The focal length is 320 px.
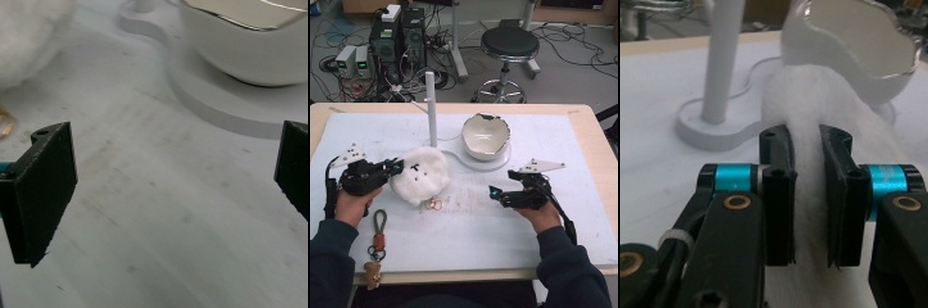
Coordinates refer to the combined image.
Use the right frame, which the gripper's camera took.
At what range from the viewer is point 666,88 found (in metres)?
0.315

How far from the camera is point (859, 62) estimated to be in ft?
0.872

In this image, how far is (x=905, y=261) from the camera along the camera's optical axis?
0.062 meters

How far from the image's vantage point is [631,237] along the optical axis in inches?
7.12

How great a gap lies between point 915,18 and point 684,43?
4.015 meters

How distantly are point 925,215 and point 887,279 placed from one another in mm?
19

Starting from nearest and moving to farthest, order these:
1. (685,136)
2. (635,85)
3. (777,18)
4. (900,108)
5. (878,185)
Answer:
(878,185) < (685,136) < (635,85) < (900,108) < (777,18)

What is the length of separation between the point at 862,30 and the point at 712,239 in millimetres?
332

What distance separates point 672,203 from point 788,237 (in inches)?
5.37

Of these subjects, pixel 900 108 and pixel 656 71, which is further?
pixel 900 108

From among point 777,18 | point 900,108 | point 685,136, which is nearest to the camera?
point 685,136

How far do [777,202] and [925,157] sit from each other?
0.285 meters

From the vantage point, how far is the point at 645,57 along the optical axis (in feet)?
1.162

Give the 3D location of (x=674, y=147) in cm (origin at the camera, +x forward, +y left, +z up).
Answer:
(24.9, 7.7, 0.5)

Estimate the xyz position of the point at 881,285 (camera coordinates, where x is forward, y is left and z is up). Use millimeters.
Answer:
(76, -26, -31)

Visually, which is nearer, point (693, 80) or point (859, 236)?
point (859, 236)

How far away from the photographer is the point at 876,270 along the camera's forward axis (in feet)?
0.259

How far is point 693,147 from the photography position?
0.254m

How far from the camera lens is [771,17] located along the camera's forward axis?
270.3 cm

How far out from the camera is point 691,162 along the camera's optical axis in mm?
241

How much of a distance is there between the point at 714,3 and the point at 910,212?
19.9 cm

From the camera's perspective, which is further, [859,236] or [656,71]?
[656,71]

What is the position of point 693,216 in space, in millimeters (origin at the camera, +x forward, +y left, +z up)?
(80, 20, -16)
